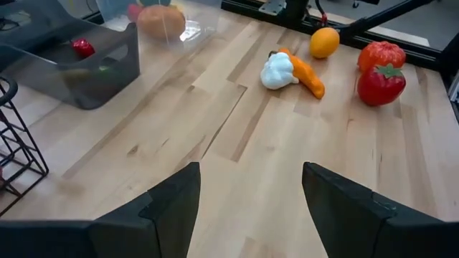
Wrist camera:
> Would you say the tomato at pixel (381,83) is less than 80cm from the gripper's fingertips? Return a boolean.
True
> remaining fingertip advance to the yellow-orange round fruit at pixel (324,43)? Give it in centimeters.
40.6cm
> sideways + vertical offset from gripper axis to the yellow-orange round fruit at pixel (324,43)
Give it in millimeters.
177mm right, 63mm up
